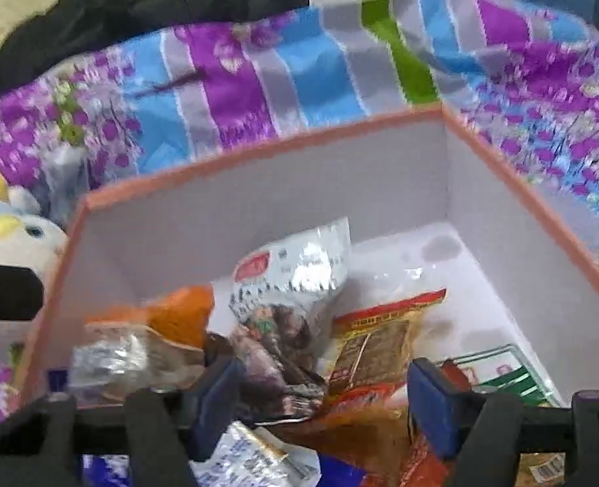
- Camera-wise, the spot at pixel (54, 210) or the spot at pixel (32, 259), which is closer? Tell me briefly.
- It looks like the spot at pixel (32, 259) is nearer.
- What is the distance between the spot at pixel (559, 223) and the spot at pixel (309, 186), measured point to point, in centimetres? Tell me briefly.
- Close to 21.7 cm.
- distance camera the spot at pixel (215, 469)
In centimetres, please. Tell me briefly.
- Close to 23.4 cm.
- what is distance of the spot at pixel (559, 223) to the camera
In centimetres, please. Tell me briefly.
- Somewhere near 23.7 cm.
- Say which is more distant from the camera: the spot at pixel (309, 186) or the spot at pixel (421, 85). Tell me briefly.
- The spot at pixel (421, 85) is further.
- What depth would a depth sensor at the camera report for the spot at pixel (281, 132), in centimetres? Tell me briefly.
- 64.3 cm or so.
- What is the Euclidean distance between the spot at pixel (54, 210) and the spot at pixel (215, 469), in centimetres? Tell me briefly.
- Around 40.8 cm.
